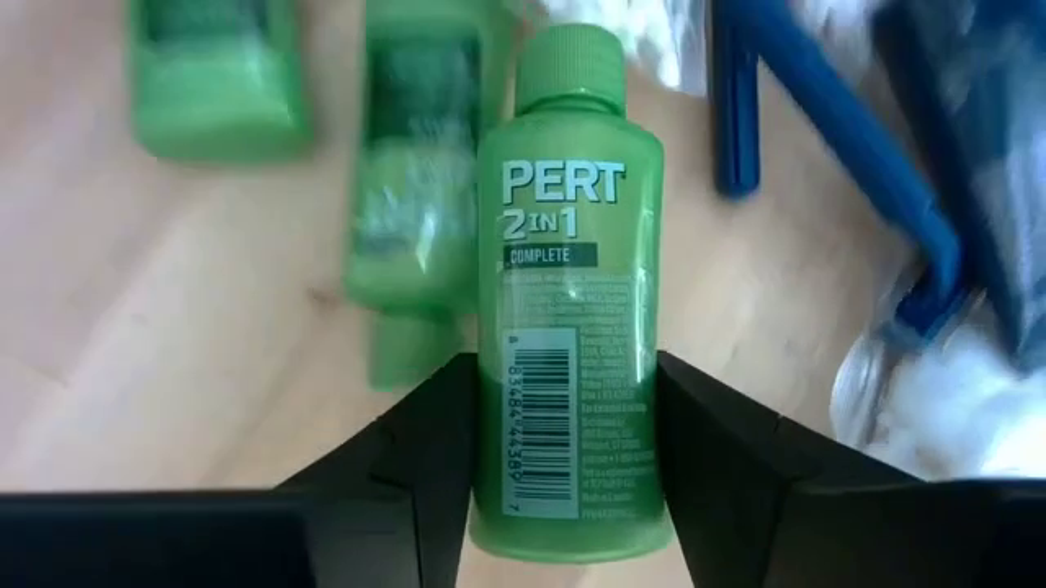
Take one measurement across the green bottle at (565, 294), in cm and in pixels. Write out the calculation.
True size: about 3.1 cm
Edge pixels: (479, 294), (657, 294)
Apparent size = 657 - 479 = 178 px
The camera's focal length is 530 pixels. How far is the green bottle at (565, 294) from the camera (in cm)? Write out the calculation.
Distance from the camera = focal length * true size / apparent size = 530 * 3.1 / 178 = 9.2 cm
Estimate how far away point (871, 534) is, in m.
0.047
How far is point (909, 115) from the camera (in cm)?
14.1
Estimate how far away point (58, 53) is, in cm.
13.7
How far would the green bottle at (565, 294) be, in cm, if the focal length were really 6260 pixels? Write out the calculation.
Distance from the camera = focal length * true size / apparent size = 6260 * 3.1 / 178 = 109.0 cm
